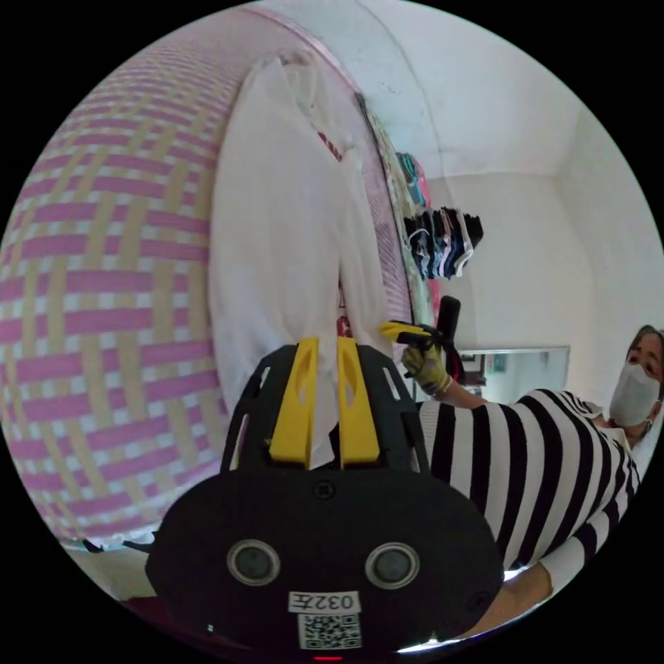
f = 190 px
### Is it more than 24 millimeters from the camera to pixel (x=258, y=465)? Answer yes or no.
Yes.

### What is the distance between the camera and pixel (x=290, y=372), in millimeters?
~93 millimeters.

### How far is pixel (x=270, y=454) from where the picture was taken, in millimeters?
~61 millimeters.

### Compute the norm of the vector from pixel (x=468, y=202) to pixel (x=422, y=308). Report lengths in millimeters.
~1634 millimeters.

